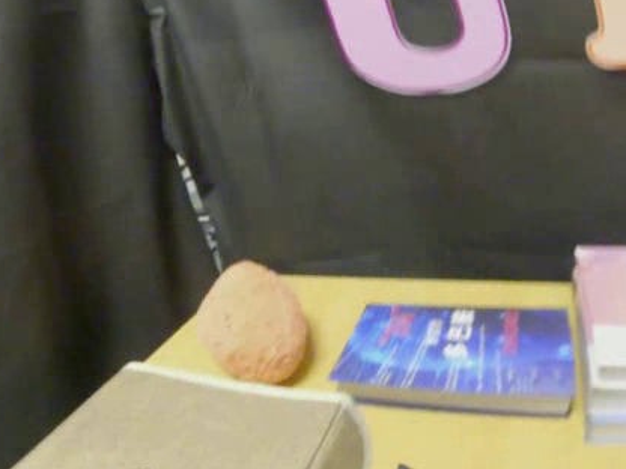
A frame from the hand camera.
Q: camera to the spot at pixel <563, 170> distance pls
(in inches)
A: 27
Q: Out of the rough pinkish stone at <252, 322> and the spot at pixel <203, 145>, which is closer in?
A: rough pinkish stone at <252, 322>
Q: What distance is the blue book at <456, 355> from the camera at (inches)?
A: 20
